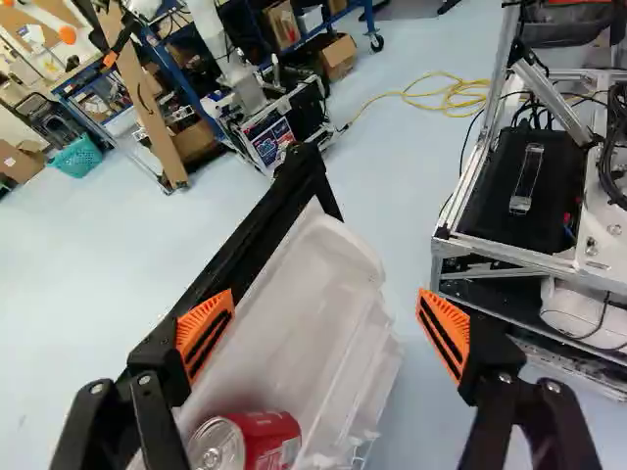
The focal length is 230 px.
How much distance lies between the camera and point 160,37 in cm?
139.2

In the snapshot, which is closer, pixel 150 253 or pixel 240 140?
pixel 240 140

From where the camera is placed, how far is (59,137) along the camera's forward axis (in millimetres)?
3031

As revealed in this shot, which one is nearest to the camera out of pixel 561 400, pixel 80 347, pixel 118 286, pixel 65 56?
pixel 561 400

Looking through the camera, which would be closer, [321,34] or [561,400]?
[561,400]

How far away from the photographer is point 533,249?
0.376m

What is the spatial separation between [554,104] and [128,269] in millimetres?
2090

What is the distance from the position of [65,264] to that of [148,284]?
1161 mm

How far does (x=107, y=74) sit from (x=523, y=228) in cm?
462.5

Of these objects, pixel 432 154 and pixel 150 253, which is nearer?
pixel 432 154

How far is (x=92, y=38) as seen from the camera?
2.656 m

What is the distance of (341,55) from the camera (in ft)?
6.662

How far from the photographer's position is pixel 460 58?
1.742 meters

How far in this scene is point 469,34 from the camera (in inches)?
74.99

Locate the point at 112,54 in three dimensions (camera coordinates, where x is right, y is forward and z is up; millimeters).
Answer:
(-857, 910, 775)

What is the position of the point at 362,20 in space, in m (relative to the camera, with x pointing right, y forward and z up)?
(0.490, 2.824, 2.768)

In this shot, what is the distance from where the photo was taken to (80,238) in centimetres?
203.1

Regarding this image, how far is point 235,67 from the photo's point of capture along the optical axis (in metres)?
1.189

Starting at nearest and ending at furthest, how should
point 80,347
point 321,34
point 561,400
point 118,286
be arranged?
point 561,400 < point 80,347 < point 118,286 < point 321,34

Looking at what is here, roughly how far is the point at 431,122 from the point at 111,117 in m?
4.180

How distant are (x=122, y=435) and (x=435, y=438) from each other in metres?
0.797

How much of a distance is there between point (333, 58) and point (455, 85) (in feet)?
3.466

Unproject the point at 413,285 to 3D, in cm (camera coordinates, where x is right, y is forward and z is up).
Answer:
(35.1, 90.3, -15.8)
